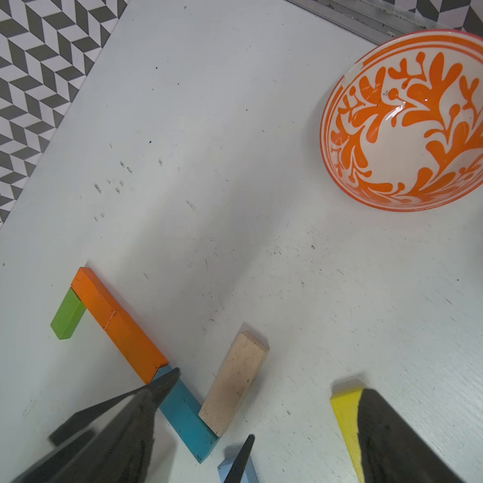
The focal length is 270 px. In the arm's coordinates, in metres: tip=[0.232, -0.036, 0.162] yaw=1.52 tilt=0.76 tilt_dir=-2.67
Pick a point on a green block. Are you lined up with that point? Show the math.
Green block: at (68, 314)
Spot straight below the gripper: (319, 344)
Gap right in the image ≈ -0.311 m
Gap up in the image ≈ 0.016 m
Image right, in the arm's axes = (cos(yaw), sin(yaw)) = (cos(1.52), sin(1.52)) = (0.051, 0.999)
Image up, in the arm's axes = (-sin(yaw), cos(yaw)) = (-0.999, 0.051)
Move = gap right × image right + gap up × image up = -0.311 × (0.051, 0.999) + 0.016 × (-0.999, 0.051) = (-0.032, -0.310) m
Target = tip + move = (0.232, -0.036) + (-0.032, -0.310) = (0.200, -0.346) m
Distance to move = √((-0.032)² + (-0.310)²) = 0.312 m
Lined up (within 0.02 m)? 0.312 ≥ 0.02, so no
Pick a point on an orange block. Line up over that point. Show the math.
Orange block: at (116, 323)
Spot straight below the gripper: (319, 344)
Gap right in the image ≈ -0.224 m
Gap up in the image ≈ 0.009 m
Image right, in the arm's axes = (cos(yaw), sin(yaw)) = (cos(1.52), sin(1.52)) = (0.051, 0.999)
Image up, in the arm's axes = (-sin(yaw), cos(yaw)) = (-0.999, 0.051)
Move = gap right × image right + gap up × image up = -0.224 × (0.051, 0.999) + 0.009 × (-0.999, 0.051) = (-0.020, -0.223) m
Target = tip + move = (0.232, -0.036) + (-0.020, -0.223) = (0.212, -0.259) m
Distance to move = √((-0.020)² + (-0.223)²) = 0.224 m
Lined up before the move (within 0.02 m)? 0.224 ≥ 0.02, so no
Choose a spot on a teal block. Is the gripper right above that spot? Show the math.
Teal block: at (183, 409)
Spot straight below the gripper: (319, 344)
Gap right in the image ≈ -0.129 m
Gap up in the image ≈ -0.064 m
Image right, in the arm's axes = (cos(yaw), sin(yaw)) = (cos(1.52), sin(1.52)) = (0.051, 0.999)
Image up, in the arm's axes = (-sin(yaw), cos(yaw)) = (-0.999, 0.051)
Move = gap right × image right + gap up × image up = -0.129 × (0.051, 0.999) + (-0.064) × (-0.999, 0.051) = (0.057, -0.132) m
Target = tip + move = (0.232, -0.036) + (0.057, -0.132) = (0.289, -0.168) m
Distance to move = √(0.057² + (-0.132)²) = 0.144 m
Lined up (within 0.02 m)? 0.144 ≥ 0.02, so no
